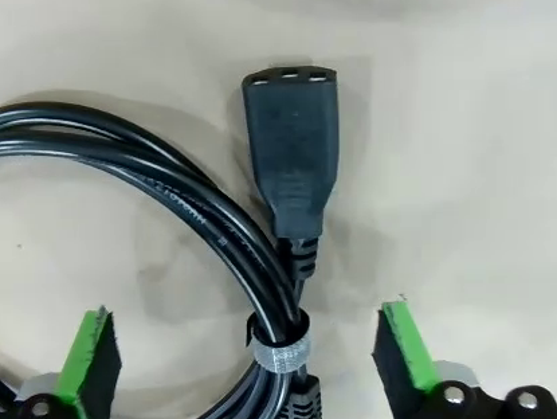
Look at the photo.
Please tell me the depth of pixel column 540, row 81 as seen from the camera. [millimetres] 124 millimetres
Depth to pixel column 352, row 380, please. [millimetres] 175 millimetres
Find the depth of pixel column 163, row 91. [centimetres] 12 centimetres
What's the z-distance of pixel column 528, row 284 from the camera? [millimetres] 157 millimetres
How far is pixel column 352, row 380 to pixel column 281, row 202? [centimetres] 9 centimetres
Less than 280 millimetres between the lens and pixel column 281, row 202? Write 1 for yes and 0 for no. 1
